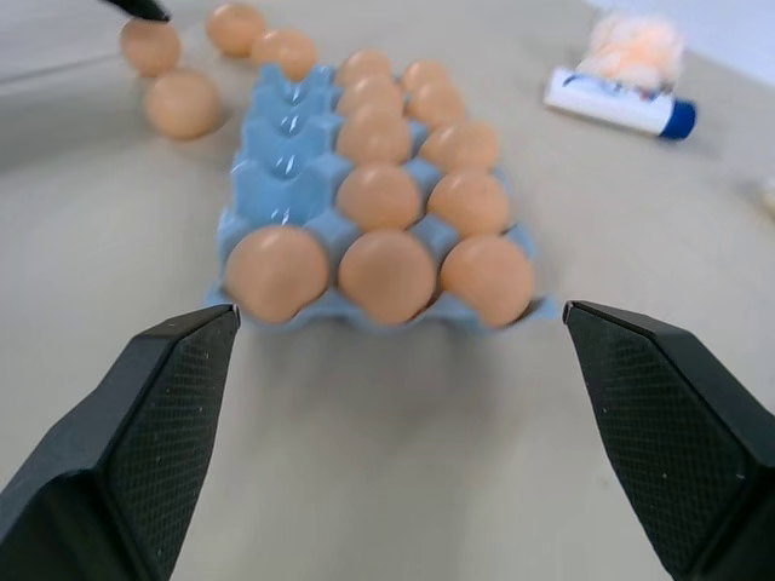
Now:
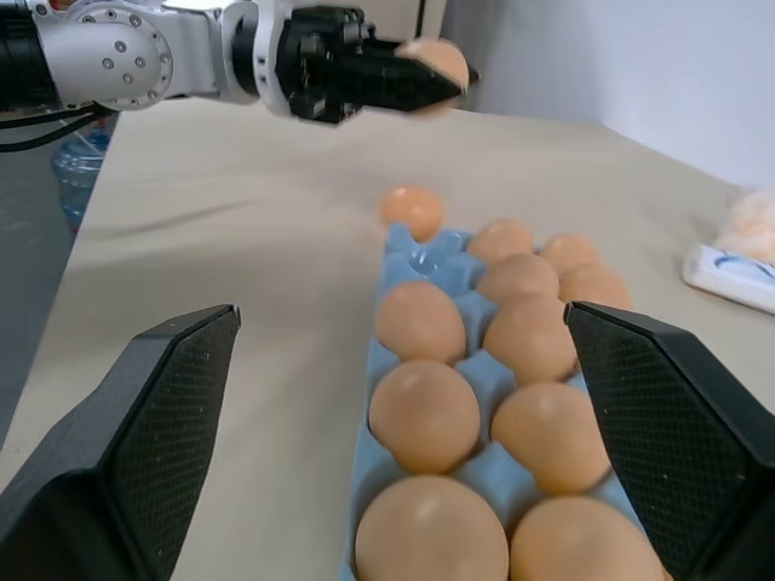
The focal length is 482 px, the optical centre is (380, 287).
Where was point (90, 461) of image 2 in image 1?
on the gripper
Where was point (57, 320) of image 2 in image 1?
out of view
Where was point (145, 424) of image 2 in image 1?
on the gripper
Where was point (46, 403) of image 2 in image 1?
out of view
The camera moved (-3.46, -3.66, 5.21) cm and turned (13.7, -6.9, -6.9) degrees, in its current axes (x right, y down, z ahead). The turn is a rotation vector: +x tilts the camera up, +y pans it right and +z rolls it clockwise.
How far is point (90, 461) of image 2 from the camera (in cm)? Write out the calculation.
Match in image 1: it moves with the camera, so can't triangulate
Estimated depth ≈ 5.5 cm
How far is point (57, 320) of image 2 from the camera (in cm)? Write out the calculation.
Match in image 1: out of view, so can't triangulate
Estimated depth ≈ 24.7 cm
